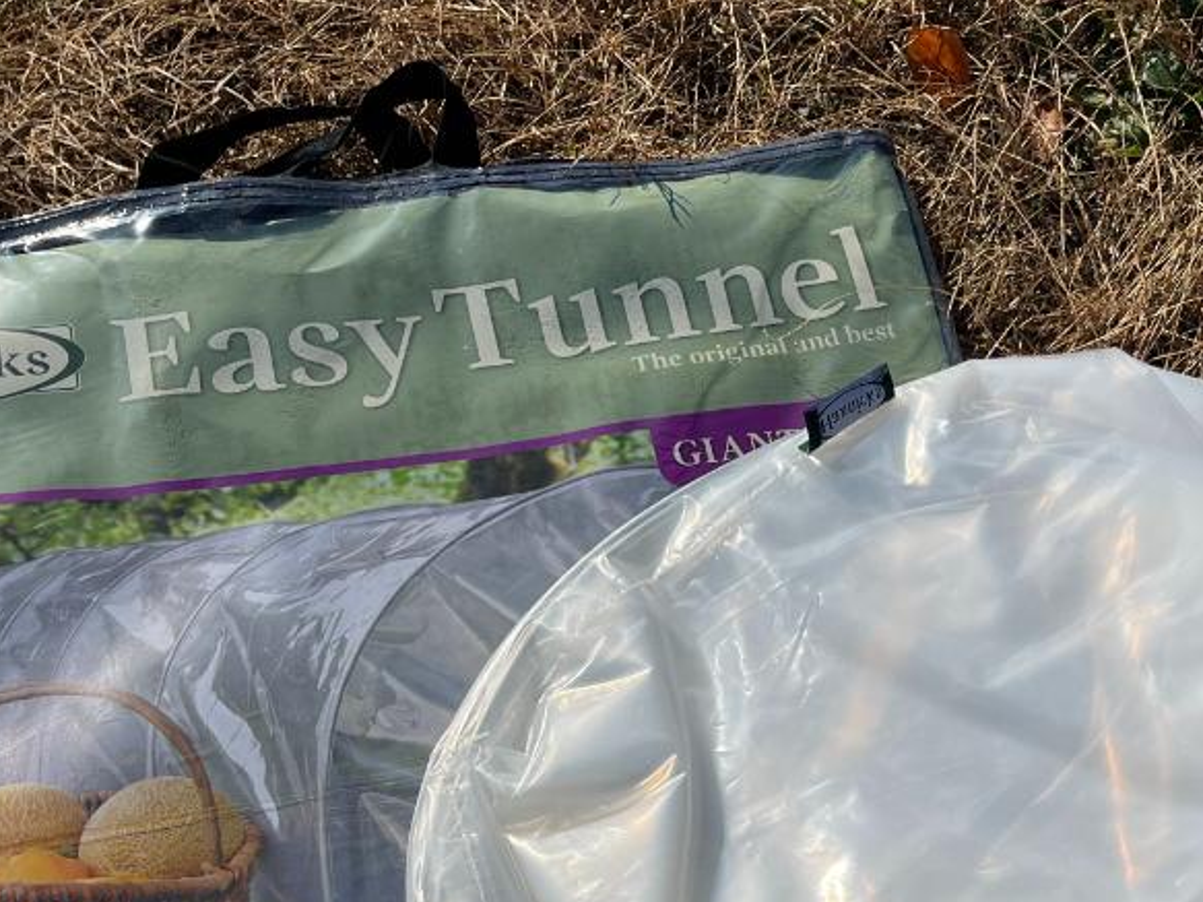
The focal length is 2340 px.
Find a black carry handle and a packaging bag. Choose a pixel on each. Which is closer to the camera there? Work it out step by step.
Black carry handle: pixel (343, 124), depth ≈ 109.1 cm
Packaging bag: pixel (170, 770), depth ≈ 94.2 cm
Comparison: 94.2 < 109.1
Closer: packaging bag
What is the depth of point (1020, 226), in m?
1.156
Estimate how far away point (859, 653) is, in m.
0.875
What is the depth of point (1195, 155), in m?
1.176
